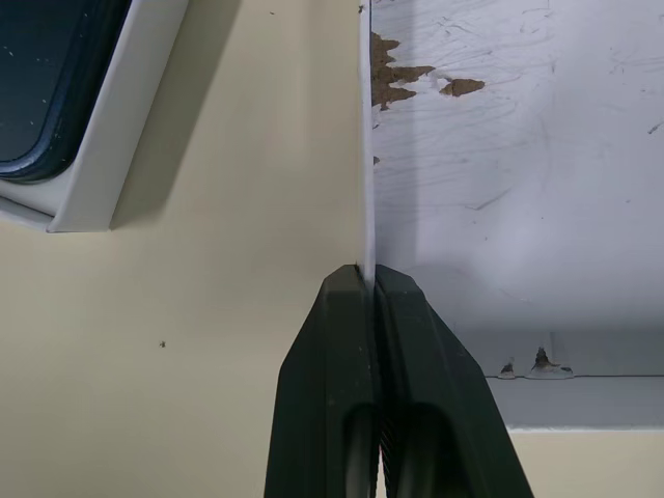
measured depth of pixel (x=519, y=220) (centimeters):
10.9
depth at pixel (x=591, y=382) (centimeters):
11.0
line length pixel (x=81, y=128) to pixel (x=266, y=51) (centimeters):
5.8
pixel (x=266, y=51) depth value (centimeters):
12.5
